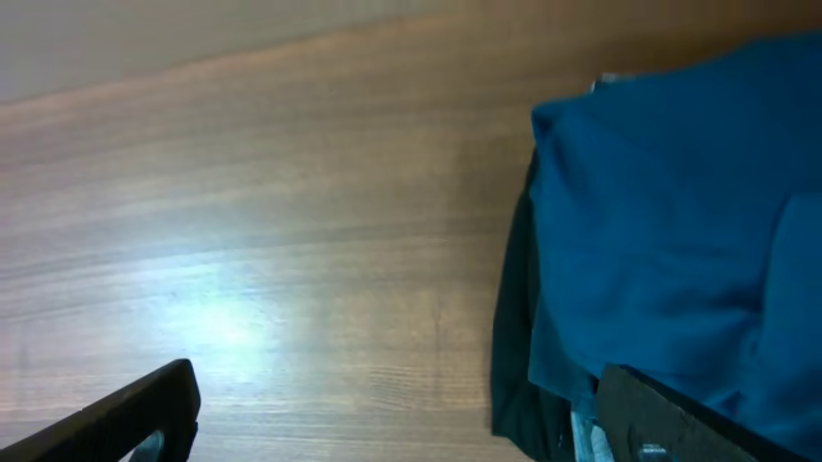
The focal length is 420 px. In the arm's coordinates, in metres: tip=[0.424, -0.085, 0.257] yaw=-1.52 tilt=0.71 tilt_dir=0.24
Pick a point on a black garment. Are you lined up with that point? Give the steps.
Black garment: pixel (529, 411)
Where the gripper would land if lowered straight down: (459, 355)
Error right in the picture ≈ 0.051 m
Error up in the picture ≈ -0.039 m
Picture right, in the arm's axes = (cos(yaw), sin(yaw)) = (cos(-1.52), sin(-1.52)) = (0.051, -0.999)
Picture up, in the arm's axes = (-sin(yaw), cos(yaw)) = (0.999, 0.051)
Move = error right × picture right + error up × picture up = 0.051 × (0.051, -0.999) + (-0.039) × (0.999, 0.051) = (-0.036, -0.053) m
Goal = tip + move = (0.424, -0.085) + (-0.036, -0.053) = (0.388, -0.138) m
Length of the move = √((-0.036)² + (-0.053)²) = 0.064 m
Lined up (within 0.02 m)? 0.064 ≥ 0.02, so no
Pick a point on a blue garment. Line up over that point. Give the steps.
Blue garment: pixel (677, 181)
Where the gripper would land if lowered straight down: (459, 355)
Error right in the picture ≈ 0.126 m
Error up in the picture ≈ 0.095 m
Picture right, in the arm's axes = (cos(yaw), sin(yaw)) = (cos(-1.52), sin(-1.52)) = (0.051, -0.999)
Picture up, in the arm's axes = (-sin(yaw), cos(yaw)) = (0.999, 0.051)
Move = error right × picture right + error up × picture up = 0.126 × (0.051, -0.999) + 0.095 × (0.999, 0.051) = (0.101, -0.121) m
Goal = tip + move = (0.424, -0.085) + (0.101, -0.121) = (0.525, -0.206) m
Length of the move = √(0.101² + (-0.121)²) = 0.158 m
Lined up already (within 0.02 m)? 0.158 ≥ 0.02, so no
